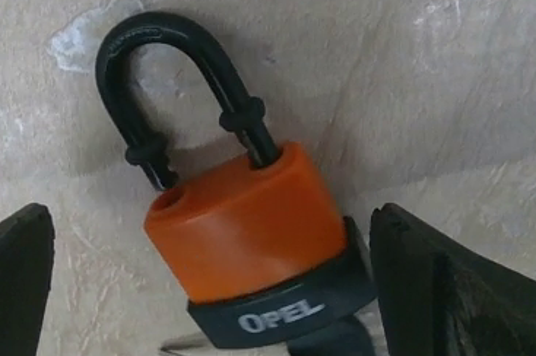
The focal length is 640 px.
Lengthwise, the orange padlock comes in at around 8.4 cm.
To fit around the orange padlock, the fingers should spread 3.6 cm.
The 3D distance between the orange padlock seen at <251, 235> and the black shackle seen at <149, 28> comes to 5.2 cm.
